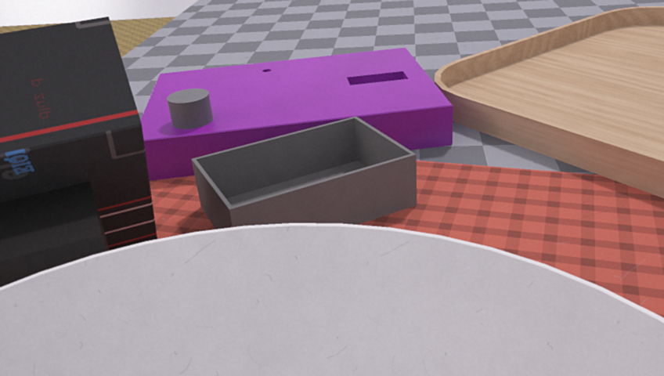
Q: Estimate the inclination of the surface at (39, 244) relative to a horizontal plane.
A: 0°
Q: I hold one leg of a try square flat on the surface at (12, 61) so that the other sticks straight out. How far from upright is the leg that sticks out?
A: 39°
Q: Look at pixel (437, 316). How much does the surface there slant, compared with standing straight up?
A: 13°
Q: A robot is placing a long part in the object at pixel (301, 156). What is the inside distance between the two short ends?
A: 0.075 meters
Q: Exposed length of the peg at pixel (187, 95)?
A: 0.013 meters
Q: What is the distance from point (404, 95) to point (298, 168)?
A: 0.070 meters
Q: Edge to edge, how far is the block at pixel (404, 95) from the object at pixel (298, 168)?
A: 0.006 meters
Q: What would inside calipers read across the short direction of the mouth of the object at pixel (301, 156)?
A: 0.047 meters
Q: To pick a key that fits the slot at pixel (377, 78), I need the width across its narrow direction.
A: 0.014 meters
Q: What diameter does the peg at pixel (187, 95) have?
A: 0.020 meters
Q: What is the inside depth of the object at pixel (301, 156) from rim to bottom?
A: 0.022 meters
